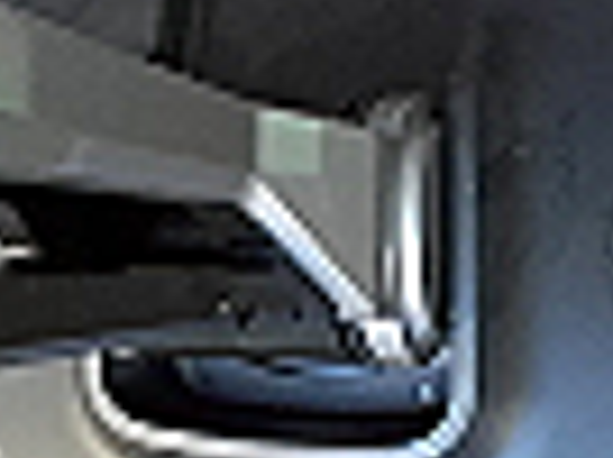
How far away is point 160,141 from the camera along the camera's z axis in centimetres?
21.0

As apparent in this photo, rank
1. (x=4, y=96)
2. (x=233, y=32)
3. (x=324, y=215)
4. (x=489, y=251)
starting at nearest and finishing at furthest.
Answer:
1. (x=4, y=96)
2. (x=324, y=215)
3. (x=489, y=251)
4. (x=233, y=32)

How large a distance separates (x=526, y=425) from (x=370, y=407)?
9.7 centimetres

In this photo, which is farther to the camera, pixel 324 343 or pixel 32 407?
pixel 32 407

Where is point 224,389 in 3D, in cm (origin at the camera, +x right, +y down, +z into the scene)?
(-4.8, 9.6, 47.6)

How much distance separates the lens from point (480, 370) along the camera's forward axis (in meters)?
0.387

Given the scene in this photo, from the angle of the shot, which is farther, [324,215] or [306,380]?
[306,380]

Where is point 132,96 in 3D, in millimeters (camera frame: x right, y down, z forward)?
(-42, -33, 201)

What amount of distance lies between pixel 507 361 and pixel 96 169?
0.830 ft

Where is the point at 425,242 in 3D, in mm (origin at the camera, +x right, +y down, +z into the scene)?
(52, 6, 341)

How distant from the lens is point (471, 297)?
1.205 feet

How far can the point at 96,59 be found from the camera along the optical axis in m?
0.188

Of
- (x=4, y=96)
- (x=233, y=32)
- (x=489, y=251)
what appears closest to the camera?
(x=4, y=96)

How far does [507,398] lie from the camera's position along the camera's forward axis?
0.380 metres

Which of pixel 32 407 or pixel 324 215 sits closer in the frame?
pixel 324 215

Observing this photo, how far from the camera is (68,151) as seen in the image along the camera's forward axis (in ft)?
0.593

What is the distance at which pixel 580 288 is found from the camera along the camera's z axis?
1.232 feet

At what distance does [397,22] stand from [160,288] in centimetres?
28.0

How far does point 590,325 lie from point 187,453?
21.4 cm

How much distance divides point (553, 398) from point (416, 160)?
0.135m

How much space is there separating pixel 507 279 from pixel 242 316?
169 mm

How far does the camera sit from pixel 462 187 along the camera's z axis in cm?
37.1

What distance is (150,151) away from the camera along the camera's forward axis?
20.6cm
